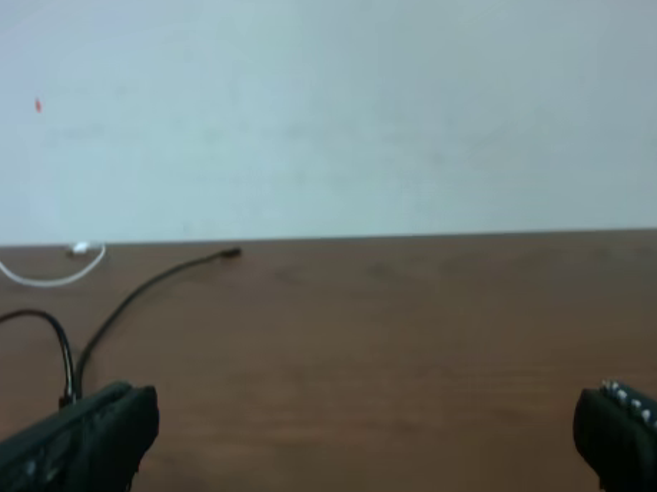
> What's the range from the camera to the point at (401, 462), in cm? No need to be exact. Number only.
31
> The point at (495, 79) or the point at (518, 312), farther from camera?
point at (495, 79)
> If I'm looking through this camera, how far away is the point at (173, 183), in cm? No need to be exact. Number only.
58
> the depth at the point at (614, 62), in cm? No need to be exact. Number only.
59
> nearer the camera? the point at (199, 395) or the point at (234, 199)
point at (199, 395)
